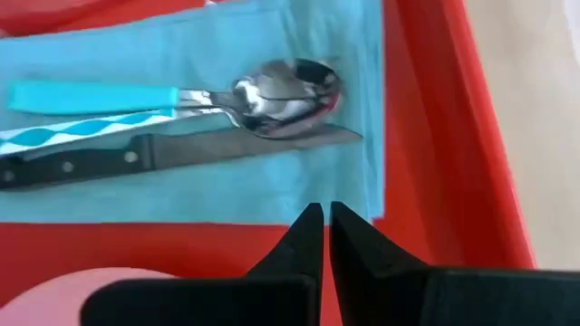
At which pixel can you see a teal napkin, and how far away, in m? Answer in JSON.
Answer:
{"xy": [227, 182], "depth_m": 0.159}

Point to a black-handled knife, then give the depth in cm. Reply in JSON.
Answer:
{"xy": [182, 153], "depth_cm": 16.0}

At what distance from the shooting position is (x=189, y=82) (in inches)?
6.45

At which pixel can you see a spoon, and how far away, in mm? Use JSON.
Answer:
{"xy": [290, 90], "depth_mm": 150}

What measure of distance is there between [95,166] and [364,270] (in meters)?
0.165

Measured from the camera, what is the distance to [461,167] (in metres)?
0.138

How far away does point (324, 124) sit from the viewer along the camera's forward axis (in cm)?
15.0

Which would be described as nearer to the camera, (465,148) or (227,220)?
(465,148)

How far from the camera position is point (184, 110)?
161mm

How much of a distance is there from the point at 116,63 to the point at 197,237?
113 millimetres

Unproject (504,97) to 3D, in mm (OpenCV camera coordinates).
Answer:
(105, -33, 144)

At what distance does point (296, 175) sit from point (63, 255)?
0.158m

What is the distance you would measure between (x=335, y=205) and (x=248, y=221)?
71 mm

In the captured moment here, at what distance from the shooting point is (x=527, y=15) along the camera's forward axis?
0.144m

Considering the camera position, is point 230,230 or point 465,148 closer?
point 465,148

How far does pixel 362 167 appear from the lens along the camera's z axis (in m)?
0.147

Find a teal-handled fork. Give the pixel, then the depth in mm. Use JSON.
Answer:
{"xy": [91, 97], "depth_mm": 165}

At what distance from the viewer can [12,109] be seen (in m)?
0.169

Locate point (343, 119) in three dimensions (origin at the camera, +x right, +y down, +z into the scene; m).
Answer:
(0.025, -0.022, 0.150)

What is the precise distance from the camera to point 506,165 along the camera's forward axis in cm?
12.6
